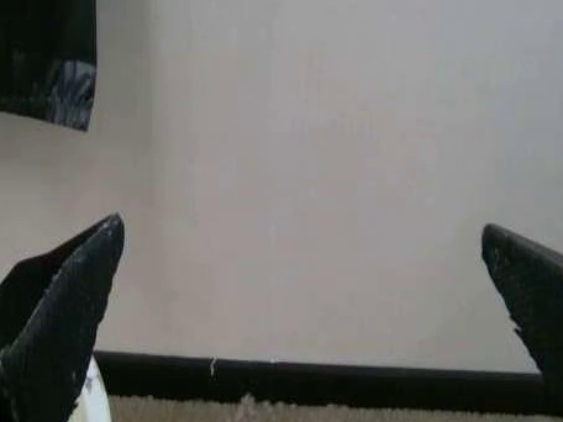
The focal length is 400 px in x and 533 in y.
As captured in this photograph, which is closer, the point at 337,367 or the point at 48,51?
the point at 48,51

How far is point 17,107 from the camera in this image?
32.2 cm

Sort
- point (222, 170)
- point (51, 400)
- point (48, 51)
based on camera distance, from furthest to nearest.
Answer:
point (222, 170)
point (48, 51)
point (51, 400)

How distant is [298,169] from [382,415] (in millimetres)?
278

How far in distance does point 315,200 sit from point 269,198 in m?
0.05

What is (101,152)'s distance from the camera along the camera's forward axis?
0.41 m

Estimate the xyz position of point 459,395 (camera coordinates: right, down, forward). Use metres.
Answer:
(0.234, 0.182, 0.538)

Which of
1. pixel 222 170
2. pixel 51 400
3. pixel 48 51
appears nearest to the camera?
pixel 51 400

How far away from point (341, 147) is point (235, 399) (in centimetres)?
28.6

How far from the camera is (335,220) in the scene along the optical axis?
0.45 metres

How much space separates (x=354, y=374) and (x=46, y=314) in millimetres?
498

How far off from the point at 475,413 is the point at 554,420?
108 mm

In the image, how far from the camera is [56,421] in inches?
2.97

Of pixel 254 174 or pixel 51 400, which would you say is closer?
pixel 51 400

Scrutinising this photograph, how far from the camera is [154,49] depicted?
37.7 cm

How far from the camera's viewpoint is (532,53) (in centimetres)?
40.4

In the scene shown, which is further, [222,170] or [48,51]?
[222,170]

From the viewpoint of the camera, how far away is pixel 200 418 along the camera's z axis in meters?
0.51

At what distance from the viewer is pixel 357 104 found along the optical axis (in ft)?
1.35

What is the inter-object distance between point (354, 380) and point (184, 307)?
0.763 feet

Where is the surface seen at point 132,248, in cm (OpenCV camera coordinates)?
(-17.3, 3.3, 45.3)

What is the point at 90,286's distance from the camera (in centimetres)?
9.1

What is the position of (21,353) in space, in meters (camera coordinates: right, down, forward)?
(-0.044, 0.018, 0.065)
